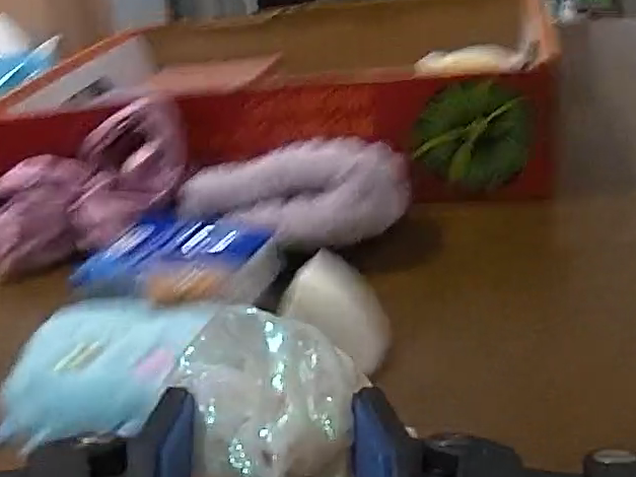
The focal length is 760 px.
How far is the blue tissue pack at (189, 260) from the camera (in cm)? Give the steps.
Physical size ≈ 8.0 cm
Edges: (95, 255), (280, 265)
Apparent size = sqrt((280 - 95)^2 + (265 - 255)^2) = 185 px
Distance = focal length * physical size / apparent size = 760 * 8.0 / 185 = 32.9 cm
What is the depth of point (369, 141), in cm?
35.9
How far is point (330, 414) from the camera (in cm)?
13.7
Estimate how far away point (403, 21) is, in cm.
54.1
